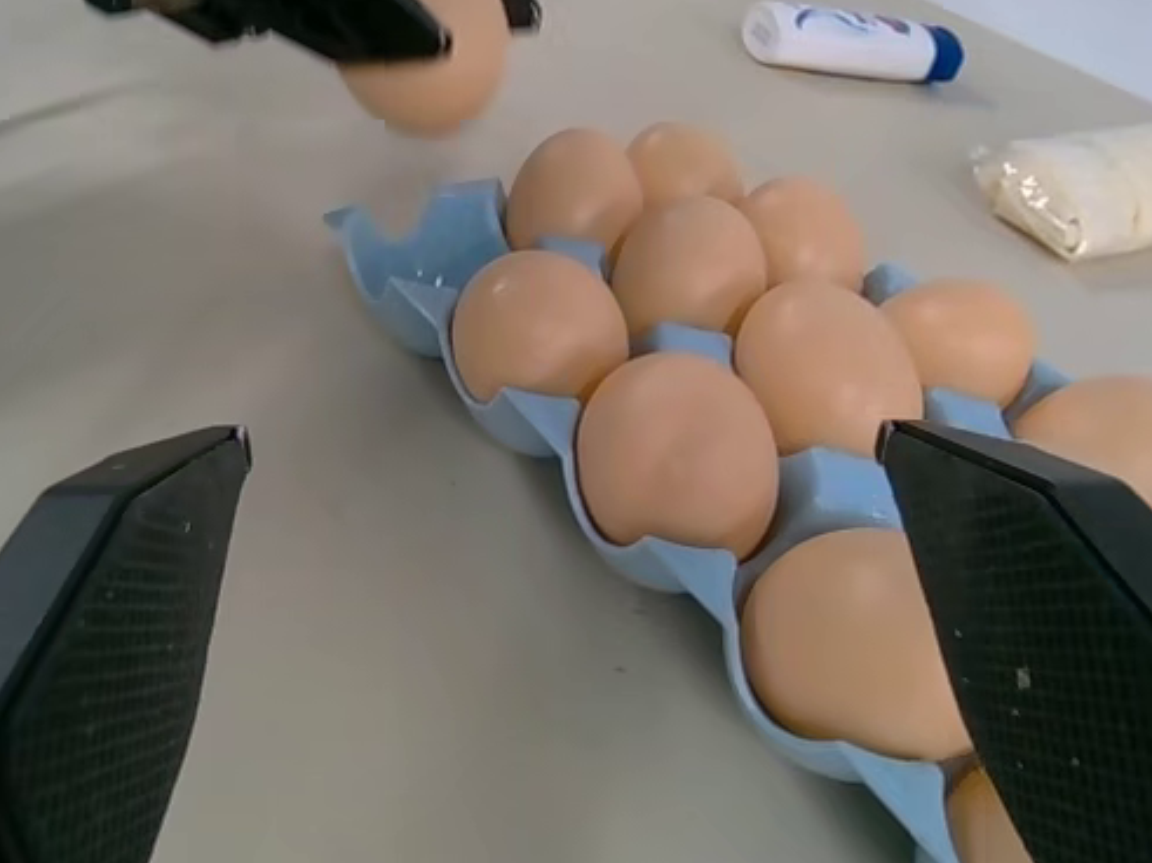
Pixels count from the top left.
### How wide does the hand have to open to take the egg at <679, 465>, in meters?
around 0.041m

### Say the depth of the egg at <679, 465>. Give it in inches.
around 7.3in

